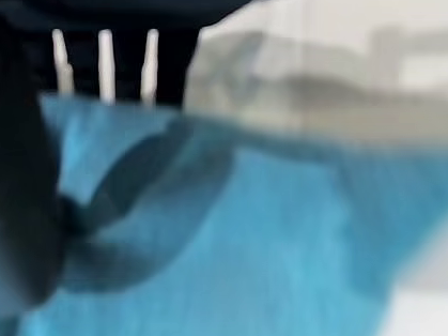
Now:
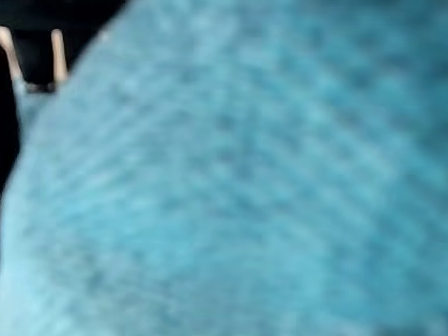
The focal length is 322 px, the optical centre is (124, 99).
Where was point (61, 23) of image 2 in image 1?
on the gripper
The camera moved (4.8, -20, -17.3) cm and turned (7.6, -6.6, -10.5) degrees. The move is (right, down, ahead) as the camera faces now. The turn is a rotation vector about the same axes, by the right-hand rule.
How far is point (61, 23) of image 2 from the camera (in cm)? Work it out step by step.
In image 1: it moves with the camera, so can't triangulate
Estimated depth ≈ 6.7 cm
